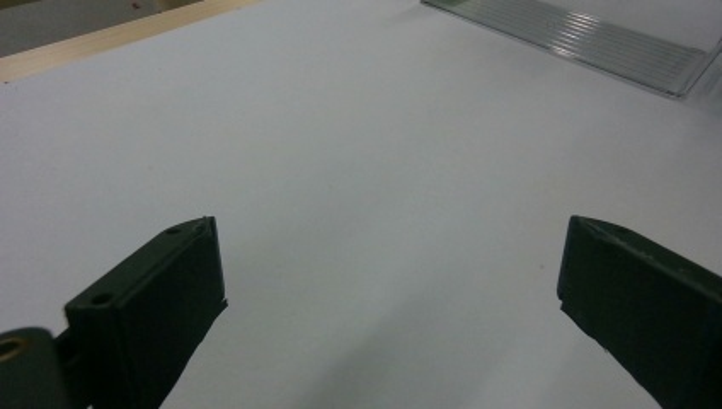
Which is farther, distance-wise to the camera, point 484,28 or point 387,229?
point 484,28

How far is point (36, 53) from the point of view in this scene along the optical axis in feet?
1.06

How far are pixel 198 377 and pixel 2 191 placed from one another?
0.16 metres

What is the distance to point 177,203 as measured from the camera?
0.656ft

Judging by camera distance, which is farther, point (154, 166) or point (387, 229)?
point (154, 166)

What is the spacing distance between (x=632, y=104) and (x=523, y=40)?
0.369 ft

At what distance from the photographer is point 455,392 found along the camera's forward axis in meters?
0.14

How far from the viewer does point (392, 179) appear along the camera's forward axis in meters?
0.22

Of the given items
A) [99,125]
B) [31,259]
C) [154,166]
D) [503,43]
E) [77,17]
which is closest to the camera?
[31,259]

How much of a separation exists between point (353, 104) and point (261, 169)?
8.8 cm

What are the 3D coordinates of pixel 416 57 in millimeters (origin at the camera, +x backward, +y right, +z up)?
(-316, 47, 127)

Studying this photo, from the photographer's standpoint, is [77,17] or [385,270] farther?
[77,17]

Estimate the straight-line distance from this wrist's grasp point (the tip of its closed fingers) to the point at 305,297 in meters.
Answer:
0.07

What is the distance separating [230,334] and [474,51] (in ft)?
0.98

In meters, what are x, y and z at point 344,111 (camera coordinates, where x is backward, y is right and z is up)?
(-0.260, -0.011, 0.066)

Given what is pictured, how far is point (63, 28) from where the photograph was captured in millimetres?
1604

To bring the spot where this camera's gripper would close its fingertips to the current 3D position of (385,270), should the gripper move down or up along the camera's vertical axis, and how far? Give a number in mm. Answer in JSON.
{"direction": "down", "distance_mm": 24}

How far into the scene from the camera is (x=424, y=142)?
243mm

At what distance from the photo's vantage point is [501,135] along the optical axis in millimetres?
250

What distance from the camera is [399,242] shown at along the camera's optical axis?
7.47 inches

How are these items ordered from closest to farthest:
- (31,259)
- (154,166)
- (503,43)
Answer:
(31,259)
(154,166)
(503,43)

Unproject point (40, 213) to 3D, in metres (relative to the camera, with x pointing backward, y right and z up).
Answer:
(-0.190, -0.167, -0.005)

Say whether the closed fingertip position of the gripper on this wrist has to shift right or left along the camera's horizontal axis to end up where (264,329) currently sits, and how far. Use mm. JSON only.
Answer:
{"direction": "left", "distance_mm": 51}

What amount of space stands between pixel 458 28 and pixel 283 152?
0.773ft

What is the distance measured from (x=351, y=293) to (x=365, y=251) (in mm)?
24

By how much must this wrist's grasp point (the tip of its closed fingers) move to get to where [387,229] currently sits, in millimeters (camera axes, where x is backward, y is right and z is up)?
(-82, 4, -5)

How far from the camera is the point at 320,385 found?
0.14m
